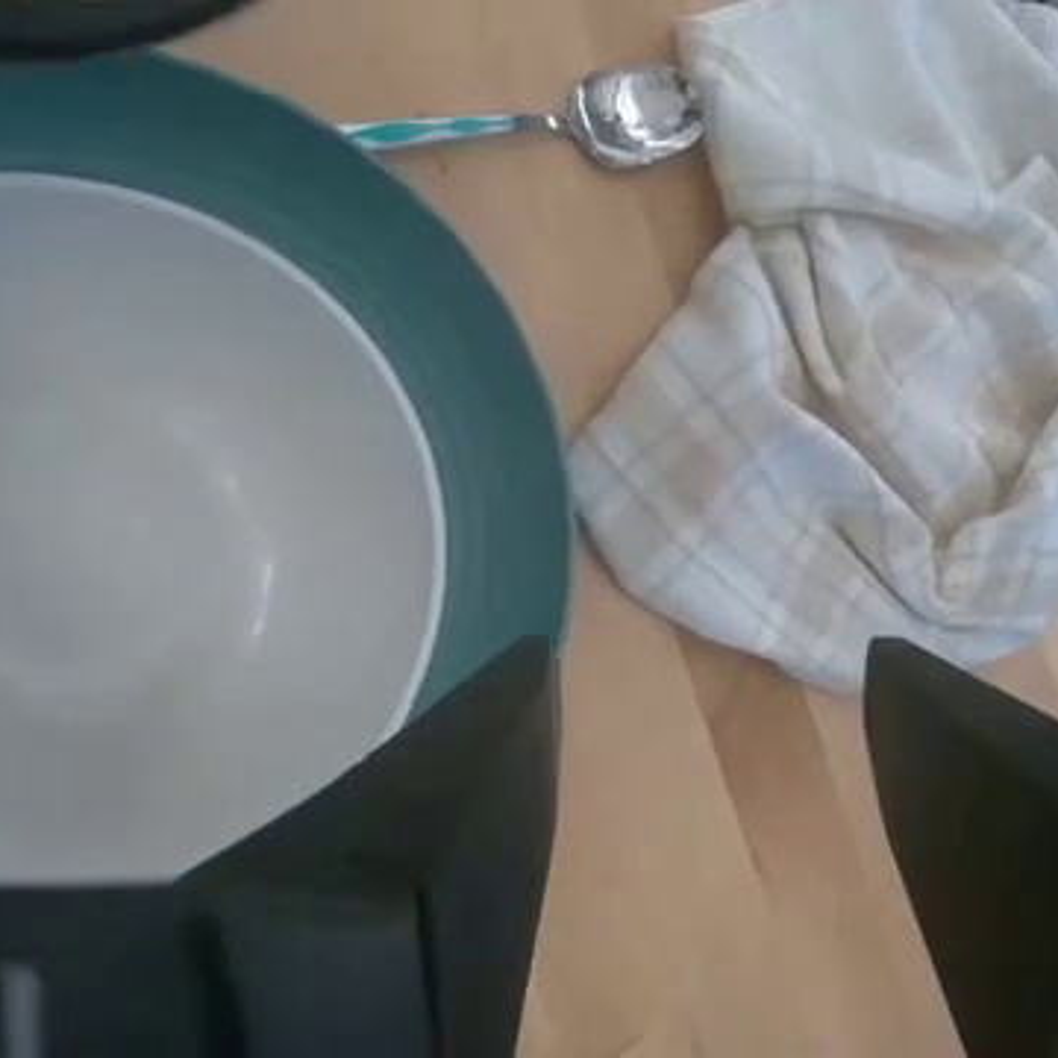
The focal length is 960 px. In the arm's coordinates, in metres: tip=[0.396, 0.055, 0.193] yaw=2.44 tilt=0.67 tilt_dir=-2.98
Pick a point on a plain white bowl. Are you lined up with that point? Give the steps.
Plain white bowl: pixel (27, 530)
Spot straight below the gripper: (433, 668)
Gap right in the image ≈ -0.087 m
Gap up in the image ≈ 0.033 m
Image right, in the arm's axes = (cos(yaw), sin(yaw)) = (cos(2.44), sin(2.44)) = (-0.764, 0.645)
Image up, in the arm's axes = (-sin(yaw), cos(yaw)) = (-0.645, -0.764)
Move = gap right × image right + gap up × image up = -0.087 × (-0.764, 0.645) + 0.033 × (-0.645, -0.764) = (0.045, -0.081) m
Target = tip + move = (0.396, 0.055) + (0.045, -0.081) = (0.441, -0.026) m
Length of the move = √(0.045² + (-0.081)²) = 0.093 m
Lined up (within 0.02 m)? 0.093 ≥ 0.02, so no
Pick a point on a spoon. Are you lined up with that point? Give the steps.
Spoon: pixel (571, 121)
Spot straight below the gripper: (433, 668)
Gap right in the image ≈ 0.065 m
Gap up in the image ≈ 0.193 m
Image right, in the arm's axes = (cos(yaw), sin(yaw)) = (cos(2.44), sin(2.44)) = (-0.764, 0.645)
Image up, in the arm's axes = (-sin(yaw), cos(yaw)) = (-0.645, -0.764)
Move = gap right × image right + gap up × image up = 0.065 × (-0.764, 0.645) + 0.193 × (-0.645, -0.764) = (-0.174, -0.106) m
Target = tip + move = (0.396, 0.055) + (-0.174, -0.106) = (0.222, -0.051) m
Length of the move = √((-0.174)² + (-0.106)²) = 0.204 m
Lined up (within 0.02 m)? 0.204 ≥ 0.02, so no
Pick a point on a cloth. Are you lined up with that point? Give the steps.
Cloth: pixel (909, 383)
Spot straight below the gripper: (433, 668)
Gap right in the image ≈ 0.199 m
Gap up in the image ≈ 0.108 m
Image right, in the arm's axes = (cos(yaw), sin(yaw)) = (cos(2.44), sin(2.44)) = (-0.764, 0.645)
Image up, in the arm's axes = (-sin(yaw), cos(yaw)) = (-0.645, -0.764)
Move = gap right × image right + gap up × image up = 0.199 × (-0.764, 0.645) + 0.108 × (-0.645, -0.764) = (-0.222, 0.046) m
Target = tip + move = (0.396, 0.055) + (-0.222, 0.046) = (0.174, 0.101) m
Length of the move = √((-0.222)² + 0.046²) = 0.227 m
Lined up (within 0.02 m)? 0.227 ≥ 0.02, so no
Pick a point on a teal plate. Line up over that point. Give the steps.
Teal plate: pixel (474, 324)
Spot straight below the gripper: (433, 668)
Gap right in the image ≈ 0.023 m
Gap up in the image ≈ 0.102 m
Image right, in the arm's axes = (cos(yaw), sin(yaw)) = (cos(2.44), sin(2.44)) = (-0.764, 0.645)
Image up, in the arm's axes = (-sin(yaw), cos(yaw)) = (-0.645, -0.764)
Move = gap right × image right + gap up × image up = 0.023 × (-0.764, 0.645) + 0.102 × (-0.645, -0.764) = (-0.083, -0.063) m
Target = tip + move = (0.396, 0.055) + (-0.083, -0.063) = (0.313, -0.008) m
Length of the move = √((-0.083)² + (-0.063)²) = 0.104 m
Lined up before moving (within 0.02 m)? 0.104 ≥ 0.02, so no
